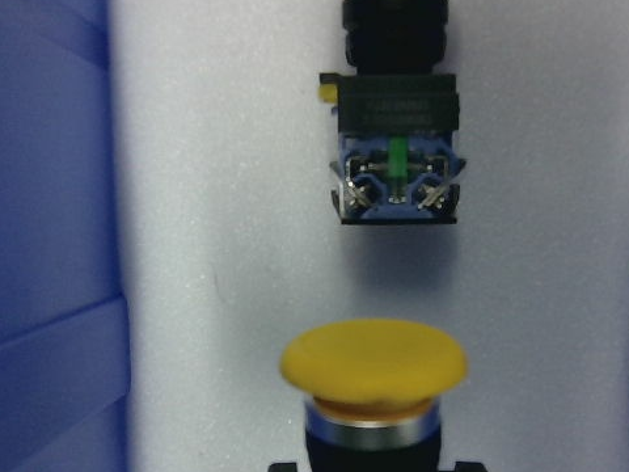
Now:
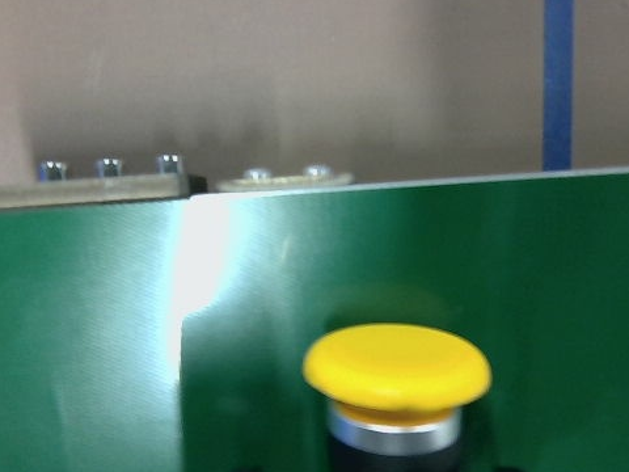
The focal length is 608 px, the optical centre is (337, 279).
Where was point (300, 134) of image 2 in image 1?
out of view
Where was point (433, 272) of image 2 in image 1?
out of view
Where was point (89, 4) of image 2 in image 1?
out of view
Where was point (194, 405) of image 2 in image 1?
out of view
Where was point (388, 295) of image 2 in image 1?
out of view
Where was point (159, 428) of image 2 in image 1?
out of view
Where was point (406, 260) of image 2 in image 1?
out of view
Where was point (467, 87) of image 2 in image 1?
out of view
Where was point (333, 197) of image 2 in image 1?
out of view
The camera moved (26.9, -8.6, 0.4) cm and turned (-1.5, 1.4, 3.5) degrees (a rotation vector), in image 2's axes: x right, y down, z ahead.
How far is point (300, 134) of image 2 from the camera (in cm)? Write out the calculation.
Same point in image 1: out of view, so can't triangulate
Depth ≈ 21.0 cm
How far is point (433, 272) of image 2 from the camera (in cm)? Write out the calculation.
Same point in image 1: out of view, so can't triangulate
Depth ≈ 15.0 cm
